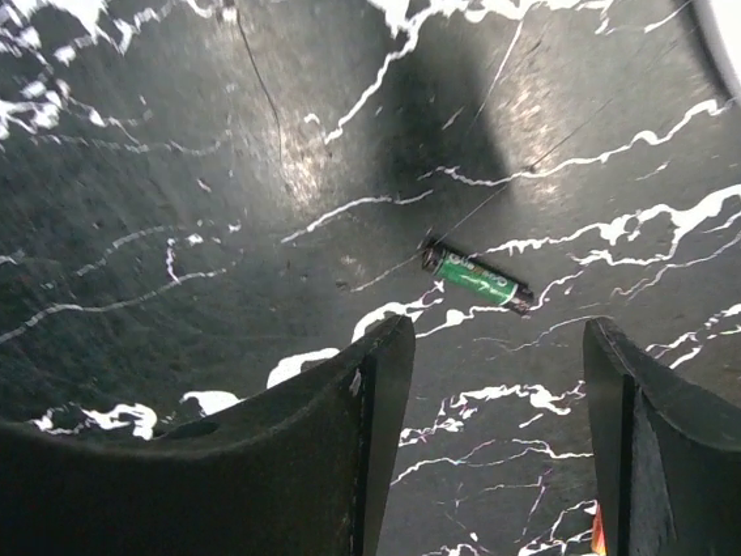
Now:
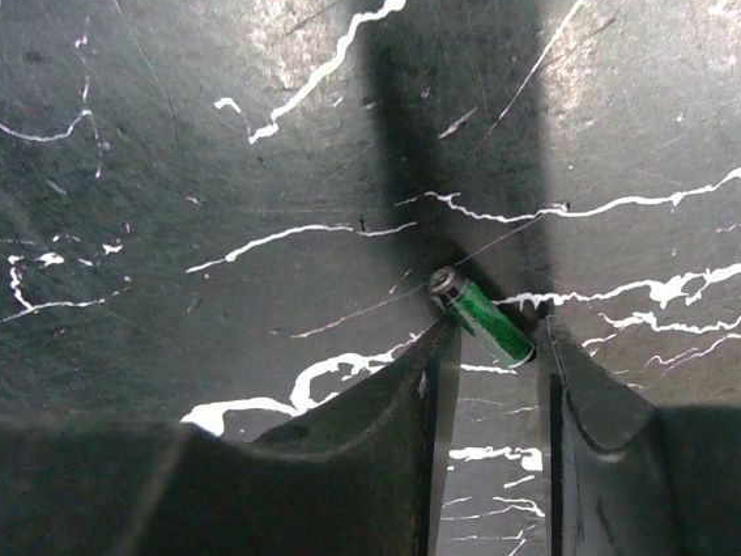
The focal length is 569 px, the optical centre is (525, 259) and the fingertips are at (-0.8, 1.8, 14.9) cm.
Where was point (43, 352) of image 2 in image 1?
[180, 317]
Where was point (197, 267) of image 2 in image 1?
[288, 238]
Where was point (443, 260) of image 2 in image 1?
[452, 219]
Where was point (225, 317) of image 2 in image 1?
[305, 277]
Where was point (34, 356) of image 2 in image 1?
[173, 321]
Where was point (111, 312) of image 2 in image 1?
[229, 279]
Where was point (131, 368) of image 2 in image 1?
[238, 327]
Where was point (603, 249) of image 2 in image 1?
[561, 200]
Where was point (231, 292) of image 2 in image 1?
[310, 256]
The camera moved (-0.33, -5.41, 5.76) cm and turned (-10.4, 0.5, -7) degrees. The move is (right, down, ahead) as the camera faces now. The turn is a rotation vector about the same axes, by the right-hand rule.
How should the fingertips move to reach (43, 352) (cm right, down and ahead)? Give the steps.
In image 1: (180, 317)
Lens distortion: small
Corrected for the turn = (180, 317) rotated by (10.4, -0.5, 7) degrees = (173, 170)
Disparity in y = 170 − 352 = -182 px
Pixels from centre = 170 − 259 = -89 px
Depth = (focal length × move down − pixels from centre × move ahead) ÷ disparity = (569 × (-5.41) − (-89) × 5.76) ÷ (-182) = (-3078.29 − (-512.64)) ÷ (-182) = -2565.65 ÷ (-182) = 14.1 cm
Right of the camera ≈ -12.1 cm
Down from the camera ≈ 2.3 cm
Offset = (right, down, depth) − fingertips = (-12.1, 2.3, 14.1) − (-0.8, 1.8, 14.9) = (-11.3, 0.5, -0.8) cm
Between the fingers? no
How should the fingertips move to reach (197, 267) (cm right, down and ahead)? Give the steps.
In image 1: (288, 238)
Lens distortion: small
Corrected for the turn = (288, 238) rotated by (10.4, -0.5, 7) degrees = (286, 102)
Disparity in y = 102 − 267 = -165 px
Pixels from centre = 102 − 259 = -157 px
Depth = (focal length × move down − pixels from centre × move ahead) ÷ disparity = (569 × (-5.41) − (-157) × 5.76) ÷ (-165) = (-3078.29 − (-904.32)) ÷ (-165) = -2173.97 ÷ (-165) = 13.2 cm
Right of the camera = (x − centre x) × depth ÷ focal length = (197 − 525) × 13.2 ÷ 569 = -7.6 cm
Down from the camera = (y − centre y) × depth ÷ focal length = (267 − 259) × 13.2 ÷ 569 = 0.2 cm
Offset = (right, down, depth) − fingertips = (-7.6, 0.2, 13.2) − (-0.8, 1.8, 14.9) = (-6.8, -1.6, -1.7) cm
Between the fingers? no
